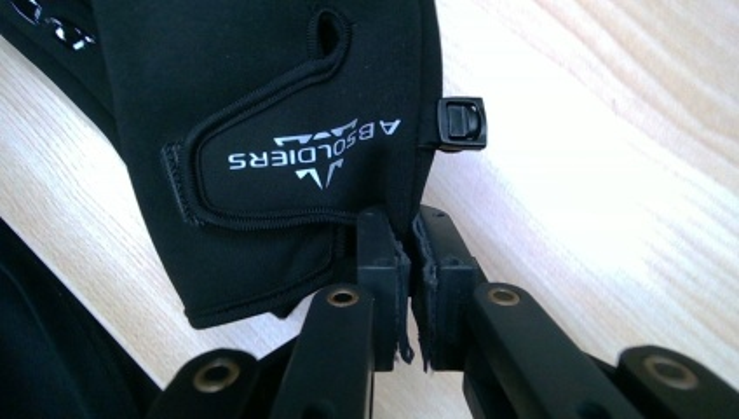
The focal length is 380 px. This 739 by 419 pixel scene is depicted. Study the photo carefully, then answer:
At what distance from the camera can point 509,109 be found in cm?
16.7

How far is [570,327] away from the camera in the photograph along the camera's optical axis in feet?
0.52

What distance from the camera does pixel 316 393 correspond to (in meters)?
0.05

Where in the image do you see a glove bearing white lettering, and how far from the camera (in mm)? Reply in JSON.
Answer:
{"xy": [314, 145], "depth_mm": 93}

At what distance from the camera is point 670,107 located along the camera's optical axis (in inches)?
6.59

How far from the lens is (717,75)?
169 millimetres

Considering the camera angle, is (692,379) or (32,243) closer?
(692,379)

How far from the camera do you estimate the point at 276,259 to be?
0.324 ft

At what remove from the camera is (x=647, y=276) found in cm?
15.9

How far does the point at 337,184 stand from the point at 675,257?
0.15 metres

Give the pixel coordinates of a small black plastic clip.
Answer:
[459,123]

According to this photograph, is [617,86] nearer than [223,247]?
No

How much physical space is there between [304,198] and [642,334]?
0.504ft

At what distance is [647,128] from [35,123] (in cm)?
27.0

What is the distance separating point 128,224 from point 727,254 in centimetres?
25.5

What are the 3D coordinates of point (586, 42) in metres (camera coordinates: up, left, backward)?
(0.076, -0.099, -0.171)

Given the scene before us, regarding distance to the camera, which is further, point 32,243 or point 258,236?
point 32,243

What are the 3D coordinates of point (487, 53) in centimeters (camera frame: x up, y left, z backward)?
(7.0, -5.3, -17.1)

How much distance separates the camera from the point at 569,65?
0.17 m
